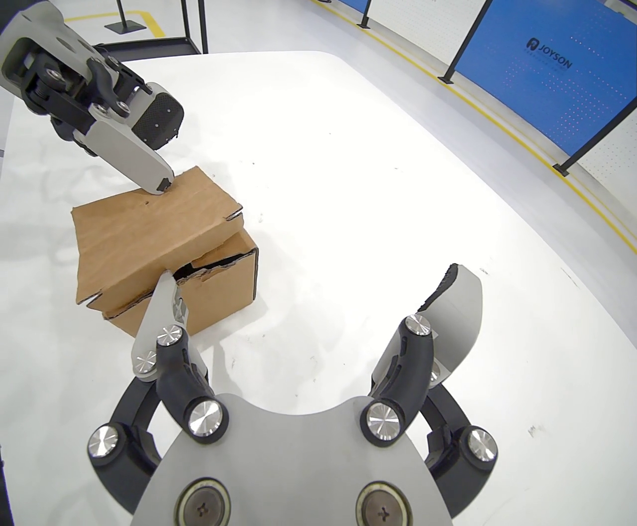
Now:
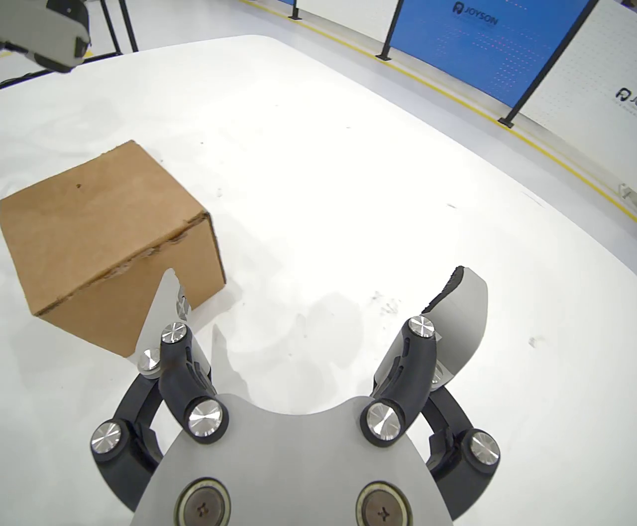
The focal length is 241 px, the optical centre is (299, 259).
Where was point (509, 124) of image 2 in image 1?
[564, 172]
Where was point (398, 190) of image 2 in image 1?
[431, 242]
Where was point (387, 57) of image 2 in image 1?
[449, 80]
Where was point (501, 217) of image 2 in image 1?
[531, 291]
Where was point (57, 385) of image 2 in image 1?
[89, 373]
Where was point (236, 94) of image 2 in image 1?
[294, 113]
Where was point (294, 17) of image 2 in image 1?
[363, 25]
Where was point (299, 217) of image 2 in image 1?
[330, 254]
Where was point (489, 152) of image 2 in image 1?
[536, 197]
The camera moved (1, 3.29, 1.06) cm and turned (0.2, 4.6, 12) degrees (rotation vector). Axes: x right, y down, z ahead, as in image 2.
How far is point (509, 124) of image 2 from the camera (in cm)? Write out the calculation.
Same point in image 1: (564, 172)
Lens distortion: too large to triangulate
Depth by eye ≈ 183.2 cm
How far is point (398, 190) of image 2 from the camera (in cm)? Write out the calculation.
Same point in image 1: (431, 242)
Lens distortion: too large to triangulate
Depth by eye ≈ 27.9 cm
